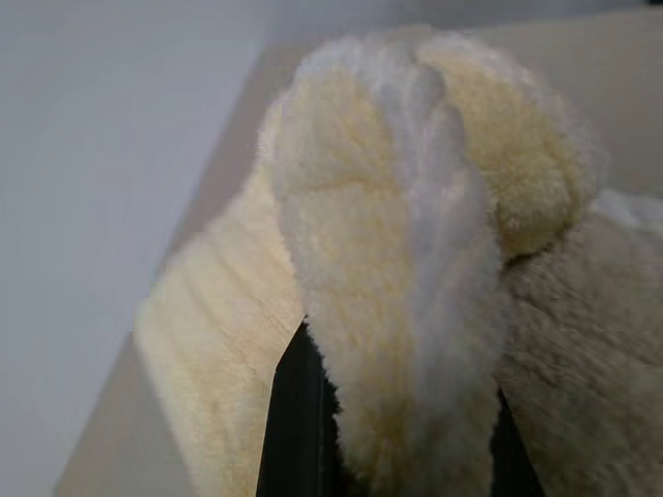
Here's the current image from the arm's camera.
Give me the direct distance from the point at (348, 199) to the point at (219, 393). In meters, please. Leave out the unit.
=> 0.068
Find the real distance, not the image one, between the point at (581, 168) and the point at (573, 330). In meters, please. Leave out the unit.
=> 0.032
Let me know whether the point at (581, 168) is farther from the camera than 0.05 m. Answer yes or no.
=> Yes
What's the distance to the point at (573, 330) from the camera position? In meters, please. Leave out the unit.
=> 0.080
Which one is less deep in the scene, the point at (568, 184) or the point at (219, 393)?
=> point at (568, 184)
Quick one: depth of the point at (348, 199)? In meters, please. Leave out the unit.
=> 0.063
